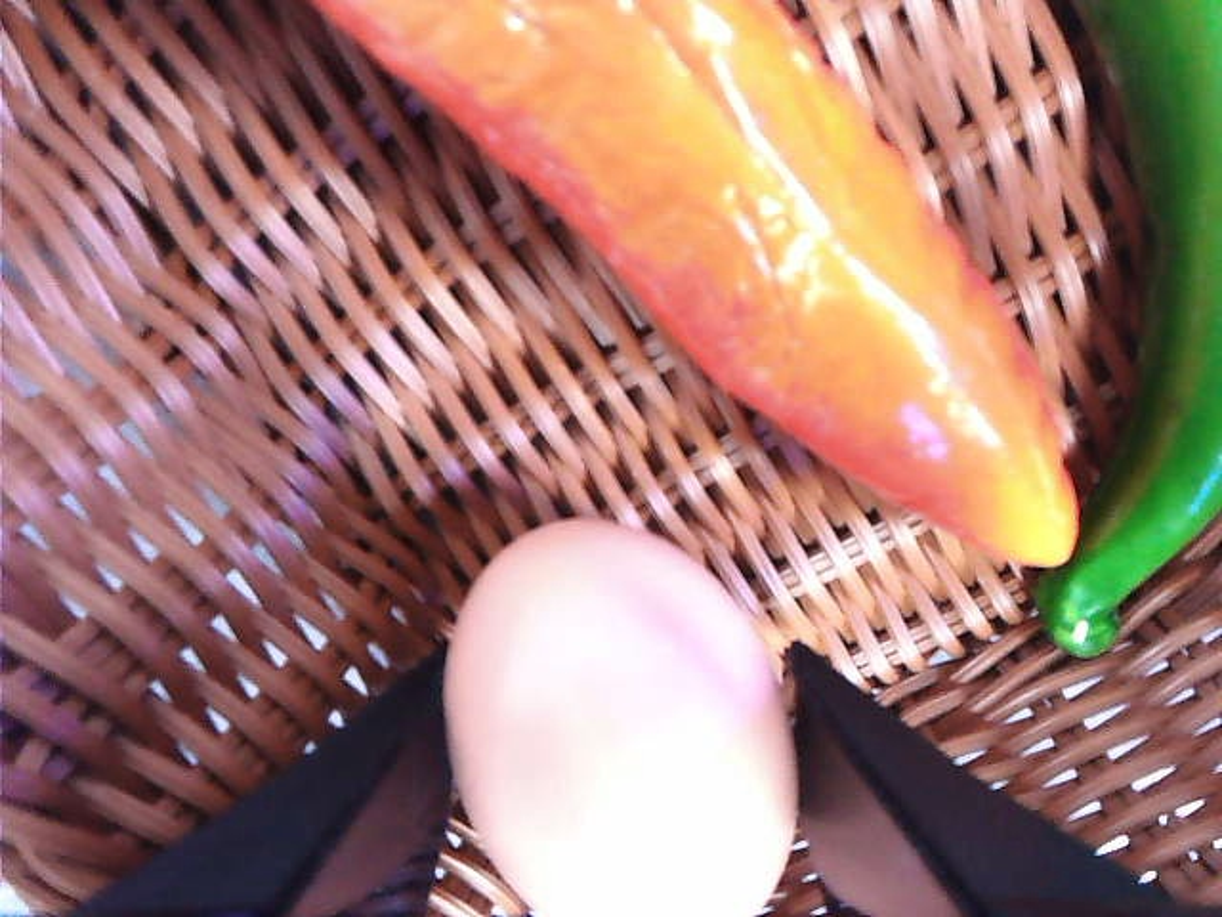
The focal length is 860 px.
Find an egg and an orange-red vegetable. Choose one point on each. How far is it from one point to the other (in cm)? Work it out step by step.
Egg: at (617, 725), depth: about 9.4 cm
Orange-red vegetable: at (684, 128), depth: about 8.3 cm
Offset across the image: about 6.1 cm
Depth offset = 9.4 - 8.3 = 1.1 cm
Straight-line distance = sqrt(offset across the image^2 + depth offset^2) = sqrt(6.1^2 + 1.1^2) = 6.2 cm
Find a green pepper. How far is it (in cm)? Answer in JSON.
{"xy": [1156, 497], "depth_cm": 11.3}
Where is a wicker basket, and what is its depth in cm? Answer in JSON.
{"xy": [316, 362], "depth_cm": 12.2}
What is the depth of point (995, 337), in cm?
10.0
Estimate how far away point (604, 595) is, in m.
0.102
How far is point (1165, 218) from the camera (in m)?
0.102
